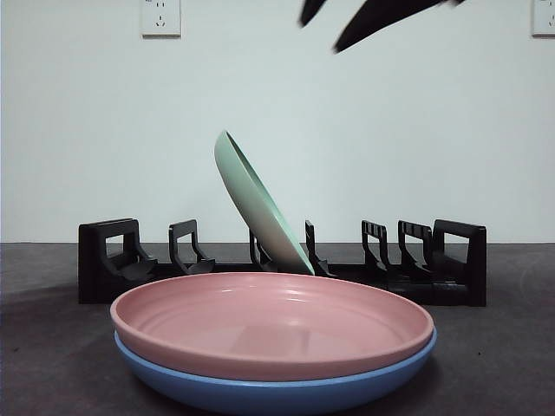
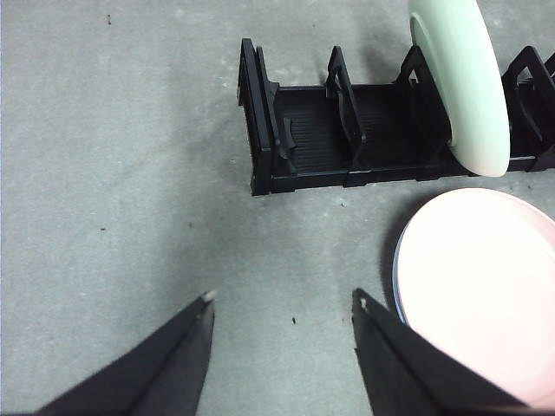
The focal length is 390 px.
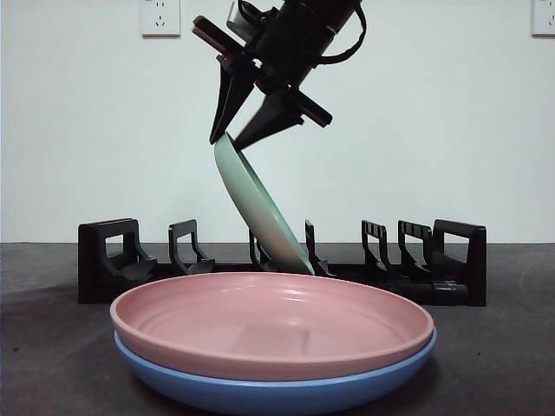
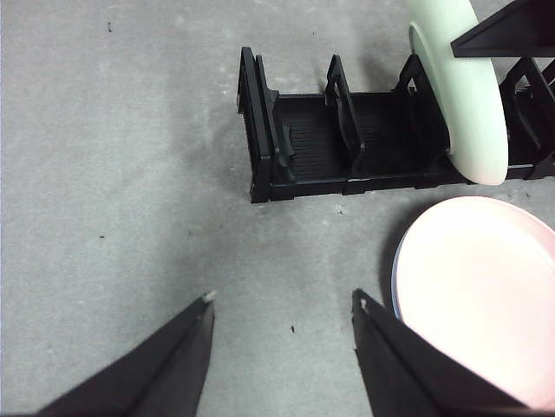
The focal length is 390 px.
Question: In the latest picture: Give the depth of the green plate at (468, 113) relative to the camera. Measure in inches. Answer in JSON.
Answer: {"result_in": 11.1}

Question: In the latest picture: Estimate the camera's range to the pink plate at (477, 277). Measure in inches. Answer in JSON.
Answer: {"result_in": 14.7}

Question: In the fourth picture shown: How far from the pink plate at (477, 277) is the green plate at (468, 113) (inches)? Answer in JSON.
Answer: {"result_in": 6.7}

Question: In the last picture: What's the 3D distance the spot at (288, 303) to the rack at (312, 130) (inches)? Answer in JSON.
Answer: {"result_in": 7.2}

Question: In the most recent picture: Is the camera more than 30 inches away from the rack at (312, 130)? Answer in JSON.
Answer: {"result": false}

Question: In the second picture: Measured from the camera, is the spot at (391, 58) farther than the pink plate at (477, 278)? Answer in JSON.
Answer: {"result": true}

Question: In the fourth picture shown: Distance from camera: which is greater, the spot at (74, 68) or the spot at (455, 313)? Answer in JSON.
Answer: {"result": "spot at (74, 68)"}

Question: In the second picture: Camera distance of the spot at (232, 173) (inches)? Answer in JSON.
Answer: {"result_in": 15.0}

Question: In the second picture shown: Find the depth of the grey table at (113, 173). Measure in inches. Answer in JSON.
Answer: {"result_in": 14.3}

